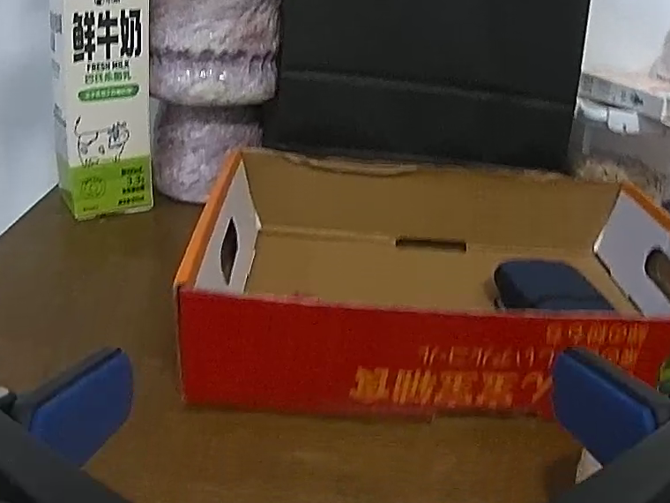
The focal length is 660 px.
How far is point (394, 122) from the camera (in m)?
0.551
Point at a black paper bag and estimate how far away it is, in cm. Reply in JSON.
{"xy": [435, 18], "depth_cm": 52.4}
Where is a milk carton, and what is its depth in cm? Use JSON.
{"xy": [102, 97], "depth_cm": 50.0}
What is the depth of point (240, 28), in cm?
52.0
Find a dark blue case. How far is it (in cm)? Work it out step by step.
Location: (550, 287)
Opposite edges: (493, 284), (594, 287)
Span in pixels = sqrt((594 - 493)^2 + (287 - 284)^2) = 101 px
Actual span ≈ 7.0 cm
Depth = focal length * actual span / span in pixels = 660 * 7.0 / 101 = 45.7 cm
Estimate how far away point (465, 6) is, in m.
0.519
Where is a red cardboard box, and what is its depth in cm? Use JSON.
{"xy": [462, 371], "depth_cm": 31.6}
